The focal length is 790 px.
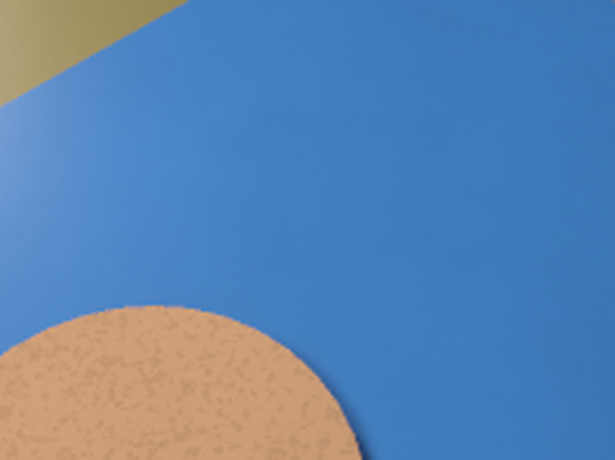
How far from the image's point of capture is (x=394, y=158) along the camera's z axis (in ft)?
0.676

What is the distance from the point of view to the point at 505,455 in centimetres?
15.7

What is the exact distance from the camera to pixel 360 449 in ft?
0.519

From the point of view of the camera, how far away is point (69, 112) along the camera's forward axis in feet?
0.709

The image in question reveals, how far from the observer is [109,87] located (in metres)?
0.222

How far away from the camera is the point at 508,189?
0.655 feet
